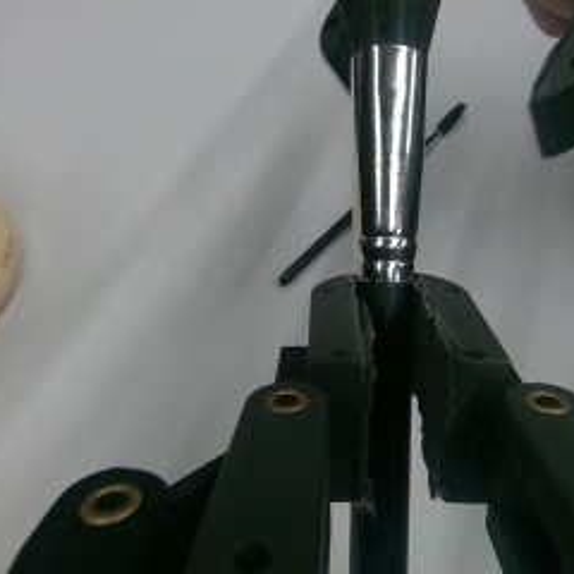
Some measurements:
Prompt: To hide the silver ferrule, which half of the photo should you cover, the right or left?
Response: right

Prompt: Which half of the photo would a careless crop have to discard to lose the thin black wand, right or left?
Response: right

Prompt: For an observer way out past the thin black wand and the silver ferrule, facing the camera, which would be the foreground object, the silver ferrule or the thin black wand?
Response: the thin black wand

Prompt: Of the statements the thin black wand is nearer or the silver ferrule is nearer, regarding closeness to the lens, which one holds?
Response: the silver ferrule is nearer

